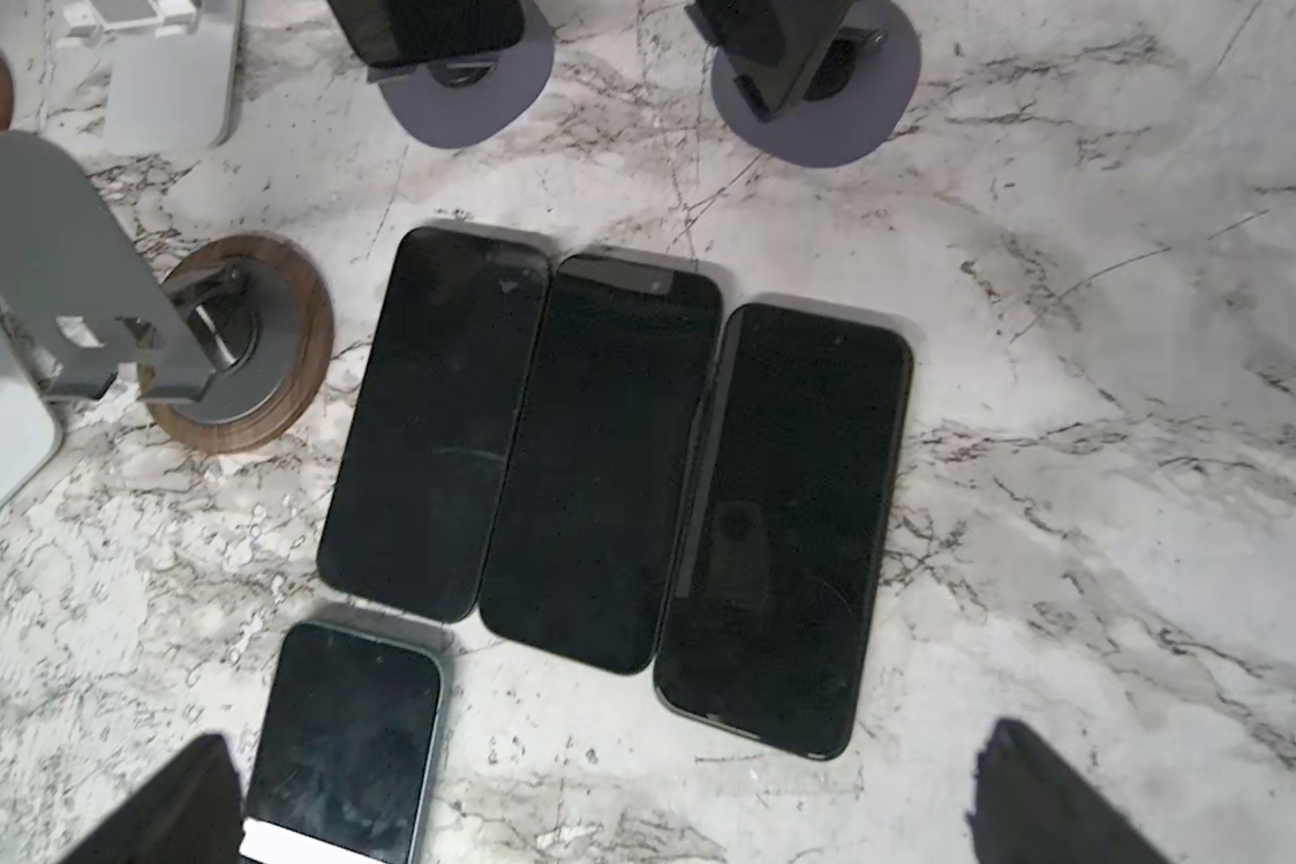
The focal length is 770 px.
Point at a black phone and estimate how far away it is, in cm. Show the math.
Pixel: (464, 299)
Opposite edges: (356, 402), (511, 440)
Apparent span = √((511 - 356)² + (440 - 402)²) = 160 px
Physical span ≈ 6.9 cm
Distance from the camera = focal length × physical span / apparent span = 770 × 6.9 / 160 = 33.2 cm
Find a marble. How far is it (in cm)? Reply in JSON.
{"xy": [1278, 222], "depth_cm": 28.5}
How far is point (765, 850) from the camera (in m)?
0.270
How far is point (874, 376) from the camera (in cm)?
28.9
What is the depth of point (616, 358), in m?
0.310
